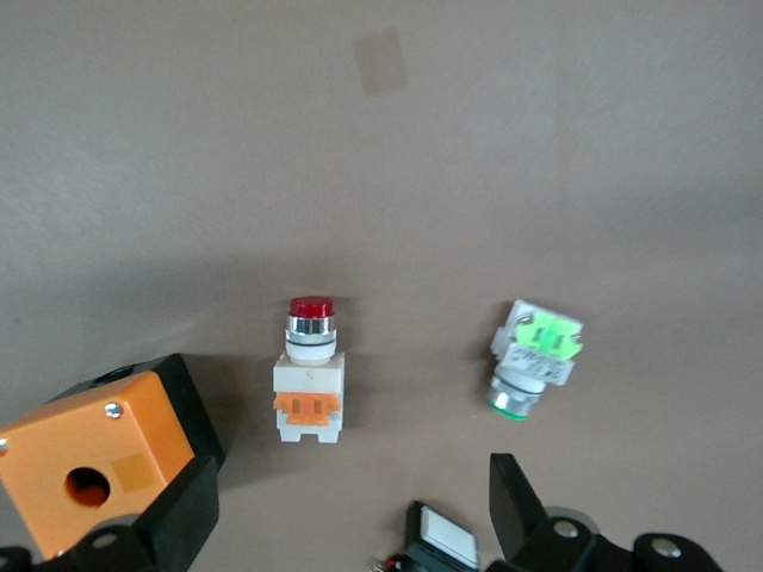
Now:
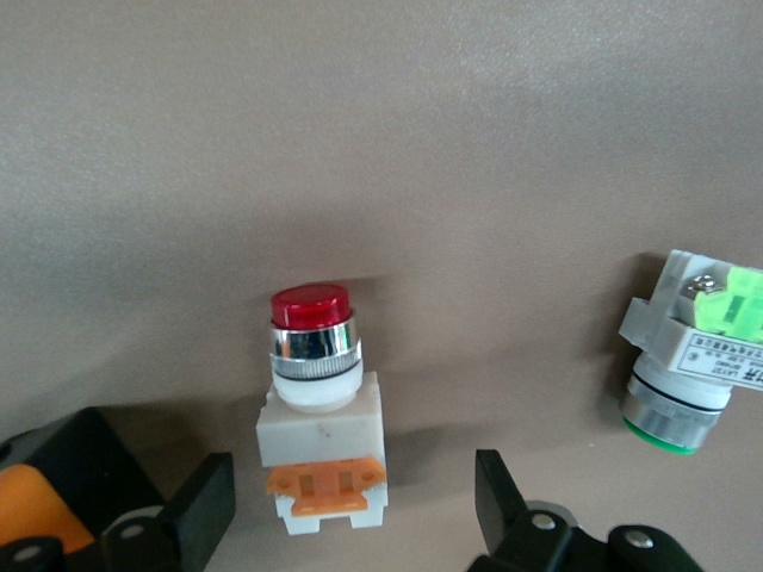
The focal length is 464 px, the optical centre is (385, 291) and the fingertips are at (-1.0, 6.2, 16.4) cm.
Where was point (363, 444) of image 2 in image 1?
[330, 386]
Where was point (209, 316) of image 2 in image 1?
[253, 308]
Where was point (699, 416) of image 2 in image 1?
[526, 397]
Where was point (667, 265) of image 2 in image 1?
[513, 308]
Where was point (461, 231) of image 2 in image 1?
[401, 277]
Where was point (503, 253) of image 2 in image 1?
[424, 292]
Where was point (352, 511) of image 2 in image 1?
[319, 426]
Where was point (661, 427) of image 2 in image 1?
[507, 404]
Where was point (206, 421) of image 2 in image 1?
[243, 370]
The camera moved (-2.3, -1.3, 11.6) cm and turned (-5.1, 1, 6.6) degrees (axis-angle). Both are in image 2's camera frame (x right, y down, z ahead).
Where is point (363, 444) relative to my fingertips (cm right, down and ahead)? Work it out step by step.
Match in image 1: (330, 386)
Lens distortion: small
Corrected for the turn = (330, 386) rotated by (5.1, -1, -6.6) degrees = (331, 350)
Shift in y = 350 - 444 = -94 px
Pixels from centre = 350 - 291 = 59 px
Depth = (focal length * move down - pixels from centre * move ahead) / shift = (464 * (-1.3) - 59 * 11.6) / (-94) = (-603.2 - 684.4) / (-94) = -1287.6 / (-94) = 13.7 cm
Right of the camera = (x - centre x) * depth / focal length = (363 - 385) * 13.7 / 464 = -0.6 cm
Down from the camera = (y - centre y) * depth / focal length = (444 - 291) * 13.7 / 464 = 4.5 cm
From the fingertips = (right, down, depth) - fingertips = (-0.6, 4.5, 13.7) - (-1.0, 6.2, 16.4) = (0.4, -1.7, -2.7) cm
Would closing now pinch that exact spot? no
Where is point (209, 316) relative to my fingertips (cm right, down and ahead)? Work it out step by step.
Match in image 1: (253, 308)
Lens distortion: small
Corrected for the turn = (253, 308) rotated by (5.1, -1, -6.6) degrees = (245, 282)
Shift in x = 245 - 209 = 36 px
Pixels from centre = 245 - 385 = -140 px
Depth = (focal length * move right - pixels from centre * move ahead) / shift = (464 * (-2.3) - (-140) * 11.6) / 36 = (-1067.2 - (-1624)) / 36 = 556.8 / 36 = 15.5 cm
Right of the camera = (x - centre x) * depth / focal length = (209 - 385) * 15.5 / 464 = -5.9 cm
Down from the camera = (y - centre y) * depth / focal length = (316 - 291) * 15.5 / 464 = 0.8 cm
From the fingertips = (right, down, depth) - fingertips = (-5.9, 0.8, 15.5) - (-1.0, 6.2, 16.4) = (-4.9, -5.4, -0.9) cm
Would closing now pinch that exact spot? no
